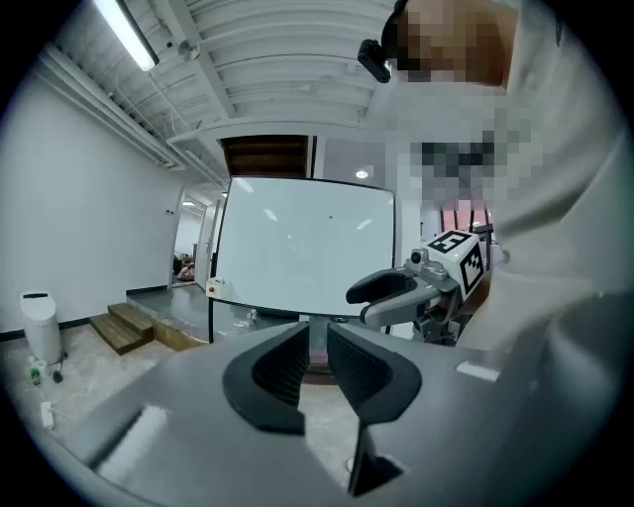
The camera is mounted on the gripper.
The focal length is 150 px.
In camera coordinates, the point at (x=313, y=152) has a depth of 5.9 feet.
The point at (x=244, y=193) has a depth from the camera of 3.1 feet.
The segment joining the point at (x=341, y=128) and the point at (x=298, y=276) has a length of 5.5 feet.
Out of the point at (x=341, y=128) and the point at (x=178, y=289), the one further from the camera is the point at (x=178, y=289).
